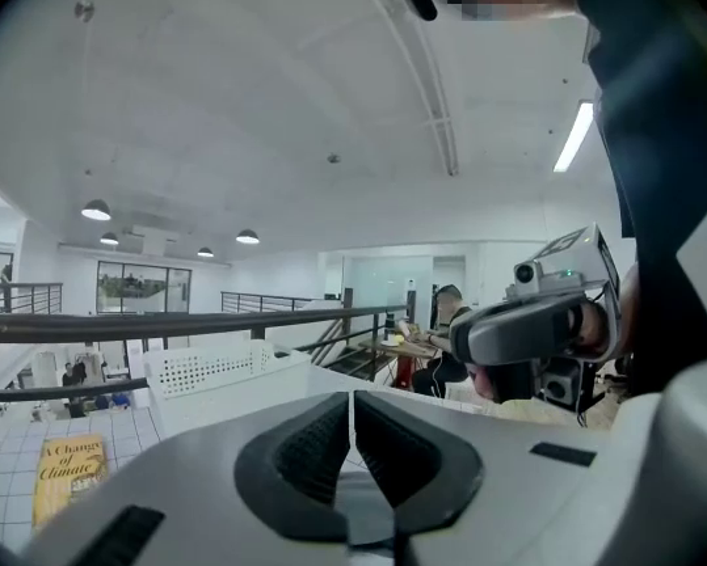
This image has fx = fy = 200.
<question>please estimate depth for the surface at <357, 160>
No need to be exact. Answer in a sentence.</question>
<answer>That's 3.3 m.</answer>
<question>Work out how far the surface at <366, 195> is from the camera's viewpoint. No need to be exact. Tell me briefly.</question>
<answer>Roughly 3.9 m from the viewpoint.</answer>
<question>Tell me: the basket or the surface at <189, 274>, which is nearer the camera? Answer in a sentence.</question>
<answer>The basket is nearer.</answer>
